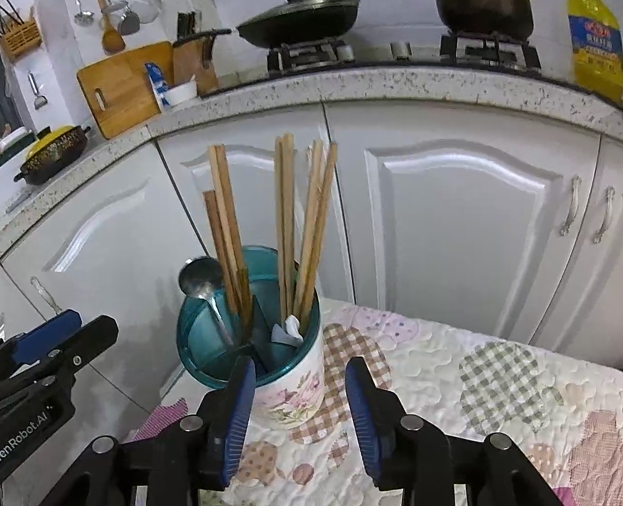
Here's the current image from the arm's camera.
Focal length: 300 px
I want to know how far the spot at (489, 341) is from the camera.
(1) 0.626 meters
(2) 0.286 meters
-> 2
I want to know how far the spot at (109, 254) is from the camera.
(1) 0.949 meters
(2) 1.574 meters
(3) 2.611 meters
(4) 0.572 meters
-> 4
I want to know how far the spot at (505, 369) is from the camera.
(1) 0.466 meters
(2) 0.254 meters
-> 2
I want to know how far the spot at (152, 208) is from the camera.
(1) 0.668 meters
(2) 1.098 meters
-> 1
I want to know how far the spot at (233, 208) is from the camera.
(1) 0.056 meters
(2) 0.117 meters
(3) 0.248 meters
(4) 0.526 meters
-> 3
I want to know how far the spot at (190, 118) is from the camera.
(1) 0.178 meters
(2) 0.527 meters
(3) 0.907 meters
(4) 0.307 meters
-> 2
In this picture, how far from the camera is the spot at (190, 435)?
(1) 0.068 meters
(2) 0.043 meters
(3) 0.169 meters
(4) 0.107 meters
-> 1
